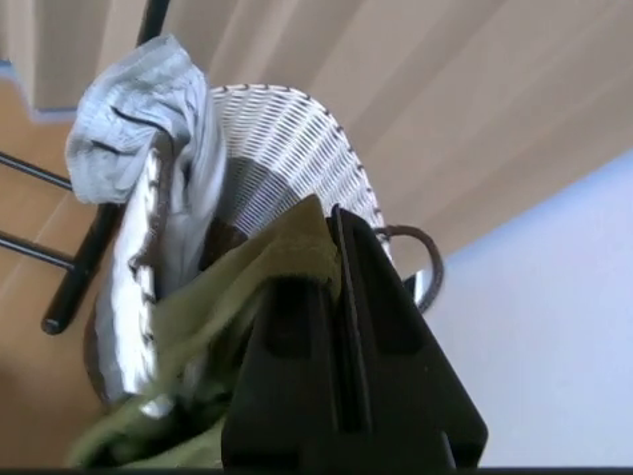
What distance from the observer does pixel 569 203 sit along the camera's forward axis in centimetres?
78.2

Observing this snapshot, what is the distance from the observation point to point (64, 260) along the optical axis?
0.71 metres

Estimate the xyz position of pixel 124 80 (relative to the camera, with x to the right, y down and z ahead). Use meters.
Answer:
(-0.166, -0.136, 0.367)

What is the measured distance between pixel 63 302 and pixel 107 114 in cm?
43.6

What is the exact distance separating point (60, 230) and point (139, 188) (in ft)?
1.49

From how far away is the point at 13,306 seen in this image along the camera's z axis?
2.146 feet

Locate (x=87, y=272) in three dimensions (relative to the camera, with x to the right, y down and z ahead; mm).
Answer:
(-389, 60, 716)

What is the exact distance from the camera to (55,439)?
0.61 meters

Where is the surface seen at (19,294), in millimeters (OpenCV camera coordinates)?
(-474, 90, 664)

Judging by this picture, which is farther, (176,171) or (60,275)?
(60,275)

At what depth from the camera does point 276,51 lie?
0.64 m

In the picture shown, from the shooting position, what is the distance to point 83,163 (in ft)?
1.37

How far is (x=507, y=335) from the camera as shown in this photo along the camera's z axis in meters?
0.81

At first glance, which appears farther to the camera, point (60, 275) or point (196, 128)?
point (60, 275)

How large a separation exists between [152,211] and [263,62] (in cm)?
38.5

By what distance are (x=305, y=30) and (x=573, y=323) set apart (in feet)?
2.03

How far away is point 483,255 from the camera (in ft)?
2.97

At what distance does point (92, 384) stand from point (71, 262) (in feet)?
0.69

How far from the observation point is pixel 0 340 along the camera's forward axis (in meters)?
0.62

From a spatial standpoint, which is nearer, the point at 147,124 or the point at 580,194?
the point at 147,124

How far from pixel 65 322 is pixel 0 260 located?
14.5 centimetres
